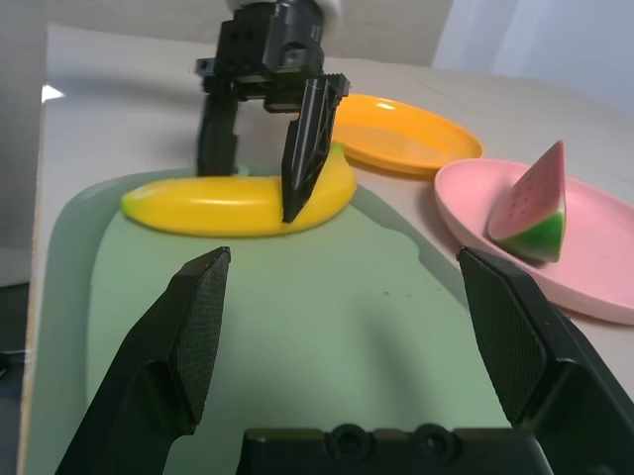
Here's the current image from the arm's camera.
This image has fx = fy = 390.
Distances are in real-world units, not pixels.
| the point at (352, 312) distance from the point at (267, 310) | 0.041 metres. |
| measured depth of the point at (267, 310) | 0.183 metres. |
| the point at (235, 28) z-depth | 0.238 metres. |
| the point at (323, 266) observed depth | 0.215 metres. |
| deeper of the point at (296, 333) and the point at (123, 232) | The point at (123, 232). |
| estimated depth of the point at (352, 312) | 0.191 metres. |
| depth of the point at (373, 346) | 0.176 metres. |
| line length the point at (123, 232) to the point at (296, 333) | 0.111 metres. |
